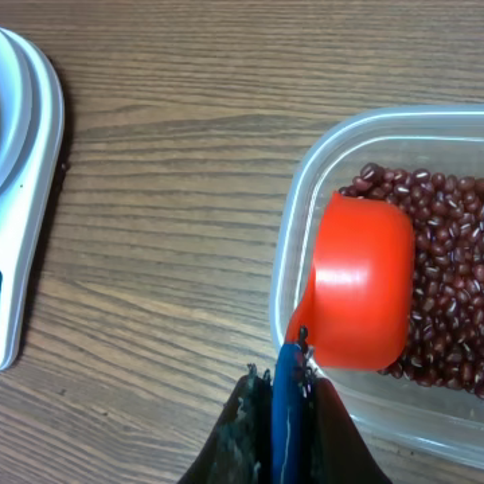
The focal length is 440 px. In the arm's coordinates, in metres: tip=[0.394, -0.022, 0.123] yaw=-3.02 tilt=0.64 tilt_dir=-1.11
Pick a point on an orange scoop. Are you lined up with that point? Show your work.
Orange scoop: at (351, 311)
Spot straight below the gripper: (298, 400)
Gap right in the image ~ 0.006 m
Gap up in the image ~ 0.019 m
Image right, in the arm's axes = (cos(yaw), sin(yaw)) = (cos(-3.02), sin(-3.02)) = (-0.993, -0.121)
Image up, in the arm's axes = (-sin(yaw), cos(yaw)) = (0.121, -0.993)
Move = gap right * image right + gap up * image up = 0.006 * (-0.993, -0.121) + 0.019 * (0.121, -0.993) = (-0.004, -0.020) m
New position = tip + move = (0.394, -0.022) + (-0.004, -0.020) = (0.390, -0.042) m
Distance to move = sqrt((-0.004)**2 + (-0.020)**2) = 0.02040 m
Lined up (within 0.02 m)? 0.02040 >= 0.02, so no
